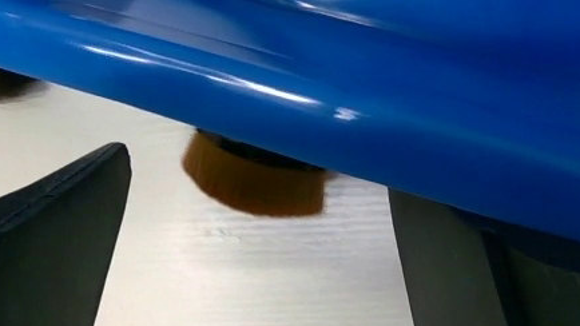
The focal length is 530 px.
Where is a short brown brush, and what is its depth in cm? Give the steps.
Position in the image: (257, 182)
Edges: (183, 159), (323, 203)
Apparent span = √((323 − 183)² + (203 − 159)²) = 147 px
Real span ≈ 4.9 cm
Distance = focal length × real span / apparent span = 530 × 4.9 / 147 = 17.7 cm
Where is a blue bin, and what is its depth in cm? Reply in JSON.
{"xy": [551, 99], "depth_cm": 11.4}
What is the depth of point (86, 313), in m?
0.119
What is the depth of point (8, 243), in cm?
8.5
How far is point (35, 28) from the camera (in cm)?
9.3
